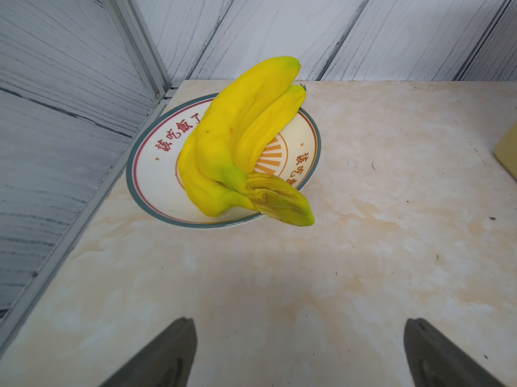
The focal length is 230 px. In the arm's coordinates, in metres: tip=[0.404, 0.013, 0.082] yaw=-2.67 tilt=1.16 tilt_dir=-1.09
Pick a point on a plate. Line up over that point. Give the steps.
Plate: at (288, 159)
Going straight down, the gripper lands at: (294, 352)
Gap right in the image: about -0.005 m
Gap up in the image: about 0.164 m
Image right, in the arm's axes = (cos(yaw), sin(yaw)) = (cos(-2.67), sin(-2.67)) = (-0.891, -0.454)
Image up, in the arm's axes = (-sin(yaw), cos(yaw)) = (0.454, -0.891)
Move = gap right * image right + gap up * image up = -0.005 * (-0.891, -0.454) + 0.164 * (0.454, -0.891) = (0.079, -0.144) m
Target = tip + move = (0.404, 0.013) + (0.079, -0.144) = (0.483, -0.131) m
Length of the move = sqrt(0.079^2 + (-0.144)^2) = 0.164 m
Already lined up (within 0.02 m)? 0.164 >= 0.02, so no
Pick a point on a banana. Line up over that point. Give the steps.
Banana: at (279, 113)
Going straight down, the gripper lands at: (294, 352)
Gap right in the image: about -0.015 m
Gap up in the image: about 0.200 m
Image right, in the arm's axes = (cos(yaw), sin(yaw)) = (cos(-2.67), sin(-2.67)) = (-0.891, -0.454)
Image up, in the arm's axes = (-sin(yaw), cos(yaw)) = (0.454, -0.891)
Move = gap right * image right + gap up * image up = -0.015 * (-0.891, -0.454) + 0.200 * (0.454, -0.891) = (0.104, -0.171) m
Target = tip + move = (0.404, 0.013) + (0.104, -0.171) = (0.508, -0.158) m
Length of the move = sqrt(0.104^2 + (-0.171)^2) = 0.200 m
Already lined up (within 0.02 m)? 0.200 >= 0.02, so no
